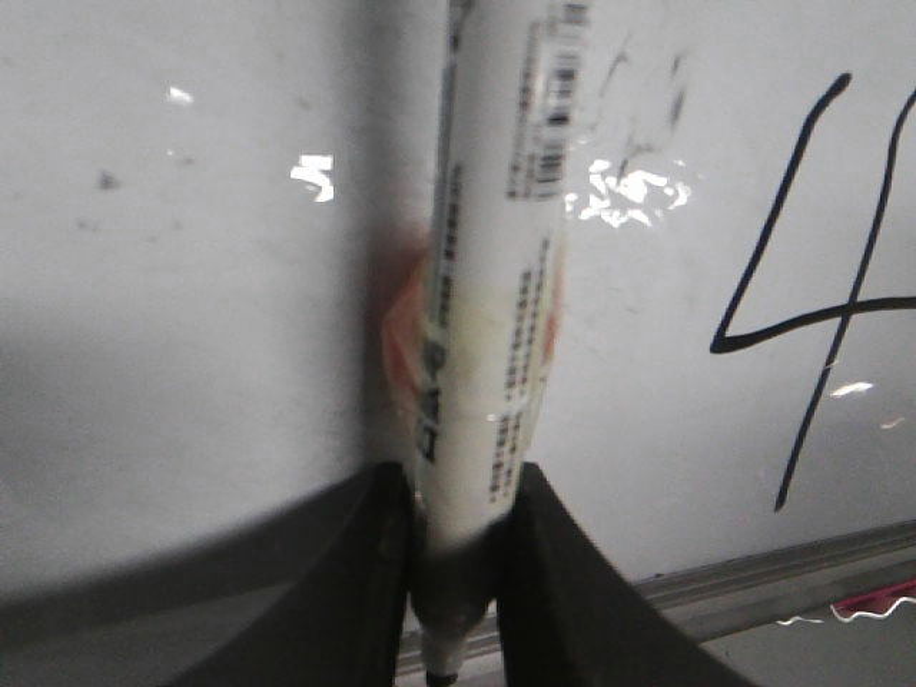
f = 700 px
Operator: the marker located at 493,328 less than 8 cm from the end effector fingertips
Robot: Yep.
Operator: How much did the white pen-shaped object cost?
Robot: I can't tell its price from the photo.
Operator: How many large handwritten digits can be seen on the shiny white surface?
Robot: There is one large handwritten digit.
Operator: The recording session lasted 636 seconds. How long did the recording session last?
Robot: 636 seconds
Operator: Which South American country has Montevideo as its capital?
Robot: Uruguay
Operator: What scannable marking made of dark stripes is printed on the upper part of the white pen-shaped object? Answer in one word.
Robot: Barcode
